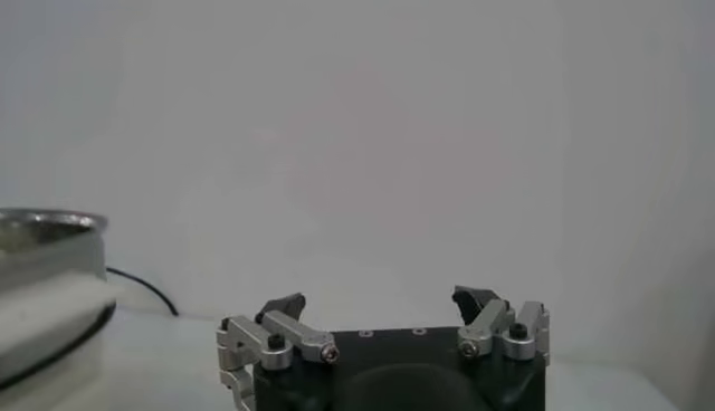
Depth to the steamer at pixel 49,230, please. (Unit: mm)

357 millimetres.

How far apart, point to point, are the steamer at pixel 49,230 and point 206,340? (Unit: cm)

Roughly 28.4 centimetres.

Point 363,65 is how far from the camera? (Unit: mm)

The depth is 515 millimetres.

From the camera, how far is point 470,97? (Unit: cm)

49.3 centimetres or so.

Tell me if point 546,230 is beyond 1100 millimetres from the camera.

no

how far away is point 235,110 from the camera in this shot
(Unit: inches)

Depth: 22.2 inches.

